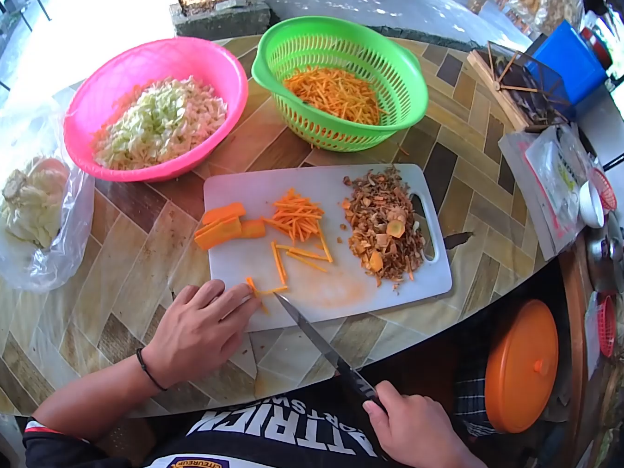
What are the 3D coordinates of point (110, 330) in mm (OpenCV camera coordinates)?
(-244, 120, 272)

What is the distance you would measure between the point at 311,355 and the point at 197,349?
0.461 feet

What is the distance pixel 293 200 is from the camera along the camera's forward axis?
0.35 m

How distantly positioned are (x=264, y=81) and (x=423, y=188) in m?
0.28

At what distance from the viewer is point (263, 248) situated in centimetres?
34.2

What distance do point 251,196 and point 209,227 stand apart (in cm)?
6.8

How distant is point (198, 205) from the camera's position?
0.34m

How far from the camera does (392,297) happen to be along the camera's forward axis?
0.36 metres

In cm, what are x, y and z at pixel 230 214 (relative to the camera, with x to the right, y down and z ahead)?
(-9.7, -2.4, 33.4)

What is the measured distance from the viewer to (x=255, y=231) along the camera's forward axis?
34.3 cm

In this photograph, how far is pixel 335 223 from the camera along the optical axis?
14.58 inches

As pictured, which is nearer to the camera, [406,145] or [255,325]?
[255,325]

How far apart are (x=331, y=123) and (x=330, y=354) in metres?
0.27

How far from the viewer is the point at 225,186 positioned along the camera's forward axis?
352 mm

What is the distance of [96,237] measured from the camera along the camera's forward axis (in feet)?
0.99

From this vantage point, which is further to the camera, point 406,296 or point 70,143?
point 406,296

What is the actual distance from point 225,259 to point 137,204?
0.14 m

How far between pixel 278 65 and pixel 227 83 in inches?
3.33

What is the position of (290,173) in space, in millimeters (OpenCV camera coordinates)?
(-27, -80, 375)

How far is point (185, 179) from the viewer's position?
35.1cm

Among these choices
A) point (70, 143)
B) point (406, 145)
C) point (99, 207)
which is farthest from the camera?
point (406, 145)

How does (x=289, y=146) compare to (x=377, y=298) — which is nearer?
(x=377, y=298)

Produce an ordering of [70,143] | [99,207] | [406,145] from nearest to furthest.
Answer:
[70,143]
[99,207]
[406,145]
